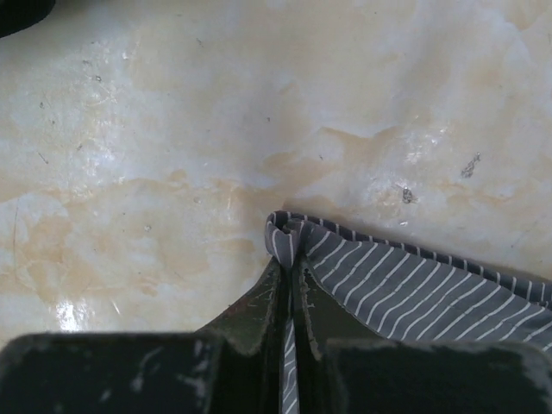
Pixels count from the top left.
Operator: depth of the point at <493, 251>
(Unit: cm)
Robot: 14.6 cm
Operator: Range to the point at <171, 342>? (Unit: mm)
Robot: 34 mm
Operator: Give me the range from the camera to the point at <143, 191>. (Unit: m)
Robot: 0.146 m
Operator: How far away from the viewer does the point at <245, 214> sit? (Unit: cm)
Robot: 14.7 cm
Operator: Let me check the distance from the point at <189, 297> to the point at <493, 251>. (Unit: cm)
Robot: 12.9 cm
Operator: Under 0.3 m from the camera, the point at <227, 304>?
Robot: yes
